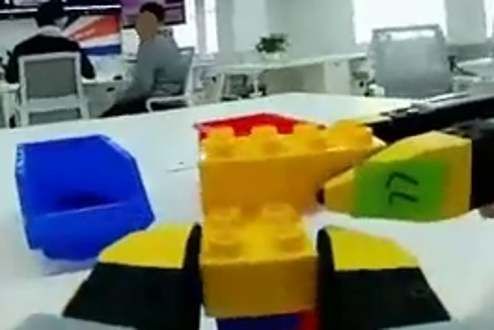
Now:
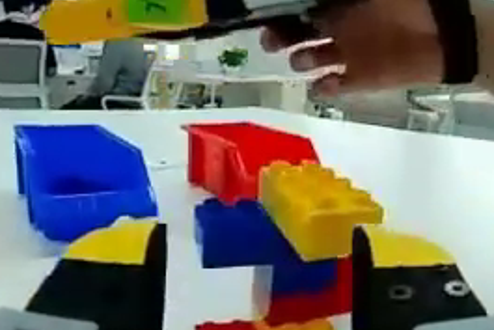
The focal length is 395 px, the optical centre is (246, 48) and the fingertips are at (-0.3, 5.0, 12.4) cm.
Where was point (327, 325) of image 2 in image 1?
out of view
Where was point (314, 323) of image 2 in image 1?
out of view
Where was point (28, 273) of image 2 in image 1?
[30, 293]
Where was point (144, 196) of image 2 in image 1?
[142, 206]
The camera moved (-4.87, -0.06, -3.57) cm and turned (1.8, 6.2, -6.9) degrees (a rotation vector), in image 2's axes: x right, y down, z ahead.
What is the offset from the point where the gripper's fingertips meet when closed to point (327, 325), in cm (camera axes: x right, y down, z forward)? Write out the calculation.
Same point in image 1: out of view, so can't triangulate
Depth ≈ 15.5 cm
Right of the camera ≈ 4.0 cm
Down from the camera ≈ 13.5 cm
Offset = (right, down, depth) - fingertips = (4.0, 13.5, 15.5) - (-0.3, 5.0, 12.4) = (4.3, 8.5, 3.1) cm
Would closing now pinch that exact spot? no
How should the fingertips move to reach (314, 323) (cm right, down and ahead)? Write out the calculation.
Same point in image 1: out of view, so can't triangulate
Depth ≈ 15.6 cm
Right of the camera ≈ 3.3 cm
Down from the camera ≈ 13.4 cm
Offset = (right, down, depth) - fingertips = (3.3, 13.4, 15.6) - (-0.3, 5.0, 12.4) = (3.6, 8.4, 3.2) cm
Would closing now pinch that exact spot? no
